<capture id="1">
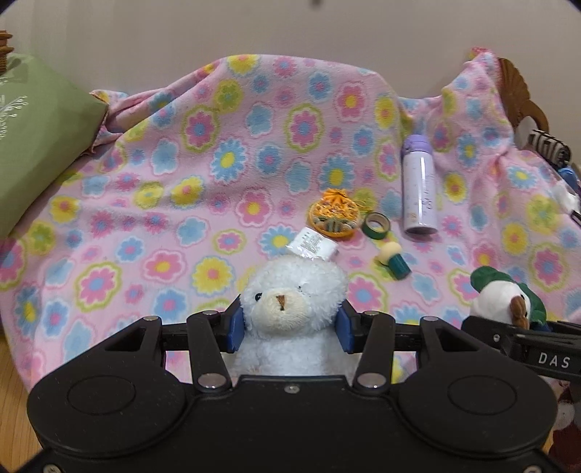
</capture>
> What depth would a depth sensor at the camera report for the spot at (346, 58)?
The depth is 415 mm.
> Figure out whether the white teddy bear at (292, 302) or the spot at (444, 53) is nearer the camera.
The white teddy bear at (292, 302), I think.
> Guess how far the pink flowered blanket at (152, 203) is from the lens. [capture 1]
393 mm.
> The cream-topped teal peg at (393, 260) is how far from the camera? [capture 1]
I'd estimate 366 mm.
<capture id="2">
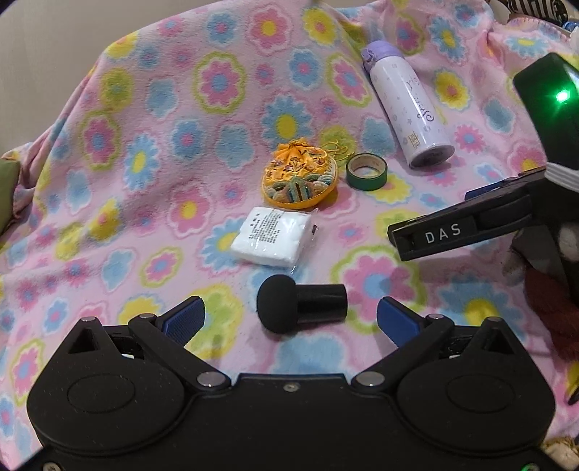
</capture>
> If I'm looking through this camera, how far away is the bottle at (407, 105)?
It's about 272 mm away.
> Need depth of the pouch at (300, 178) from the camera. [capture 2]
Around 251 mm.
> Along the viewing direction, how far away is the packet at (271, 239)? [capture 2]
The camera is 212 mm from the packet at (271, 239).
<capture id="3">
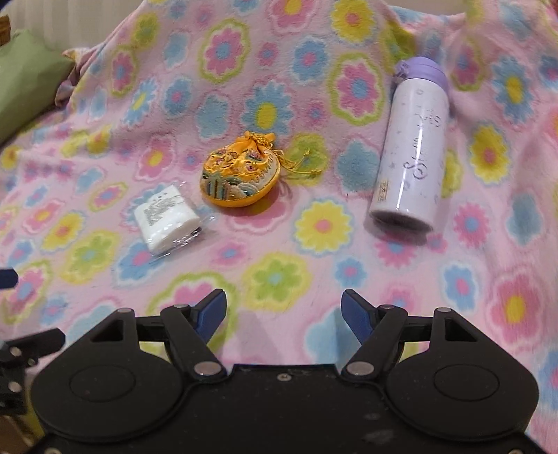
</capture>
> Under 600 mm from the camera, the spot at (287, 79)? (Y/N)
Y
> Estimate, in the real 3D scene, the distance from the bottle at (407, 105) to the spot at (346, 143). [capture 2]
Approximately 91 mm.
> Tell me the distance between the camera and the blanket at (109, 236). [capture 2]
Looks like 278 mm.
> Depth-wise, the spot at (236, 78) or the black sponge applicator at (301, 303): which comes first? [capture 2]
The black sponge applicator at (301, 303) is closer to the camera.
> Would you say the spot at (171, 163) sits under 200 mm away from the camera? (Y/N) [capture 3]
N
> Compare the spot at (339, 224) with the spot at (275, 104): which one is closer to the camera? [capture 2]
The closer one is the spot at (339, 224).
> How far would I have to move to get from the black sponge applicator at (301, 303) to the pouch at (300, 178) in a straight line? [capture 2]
approx 133 mm
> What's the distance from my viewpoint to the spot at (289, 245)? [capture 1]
Somewhere near 370 mm.
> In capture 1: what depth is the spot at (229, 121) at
Roughly 418 mm.
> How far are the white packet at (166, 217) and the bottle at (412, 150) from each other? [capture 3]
It comes to 216 mm.
